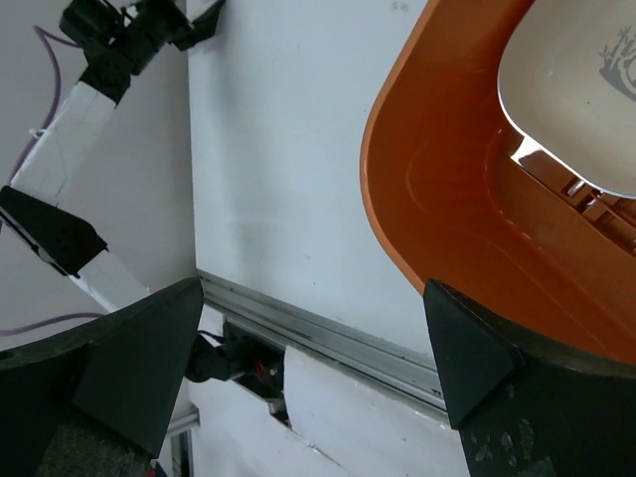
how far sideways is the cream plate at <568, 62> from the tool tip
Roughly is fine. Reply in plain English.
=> Estimate: 16 cm to the right.
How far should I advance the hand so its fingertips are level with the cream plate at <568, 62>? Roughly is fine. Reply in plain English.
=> About 17 cm along the axis.
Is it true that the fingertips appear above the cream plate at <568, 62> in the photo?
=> No.
